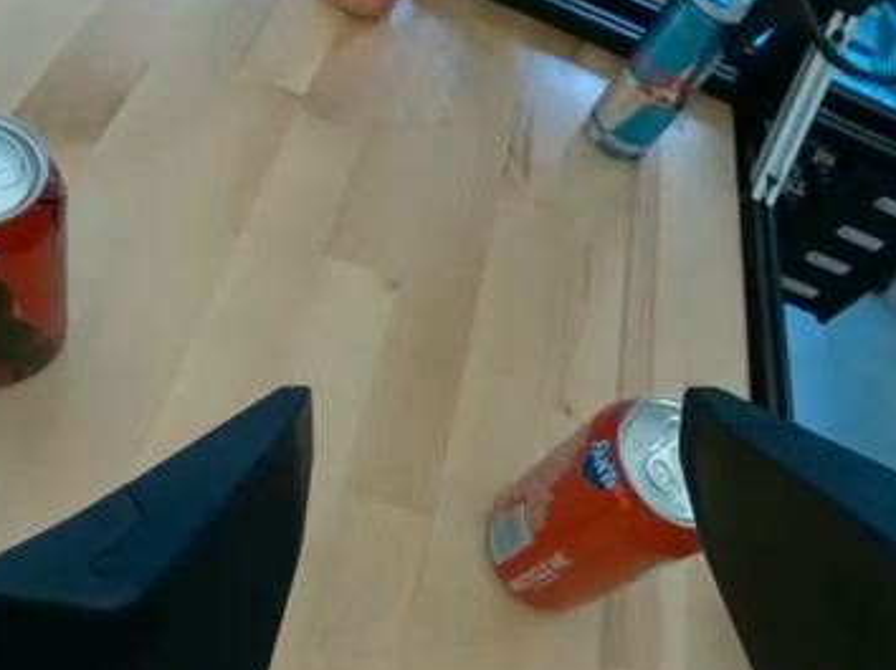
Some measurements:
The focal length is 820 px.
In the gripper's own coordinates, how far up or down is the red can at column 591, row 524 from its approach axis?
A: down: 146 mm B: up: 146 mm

A: down: 146 mm

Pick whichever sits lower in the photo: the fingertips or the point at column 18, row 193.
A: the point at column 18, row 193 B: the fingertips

B: the fingertips

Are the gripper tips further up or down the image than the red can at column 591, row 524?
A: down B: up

B: up

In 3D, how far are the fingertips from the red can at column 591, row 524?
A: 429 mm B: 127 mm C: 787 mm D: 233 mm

D: 233 mm

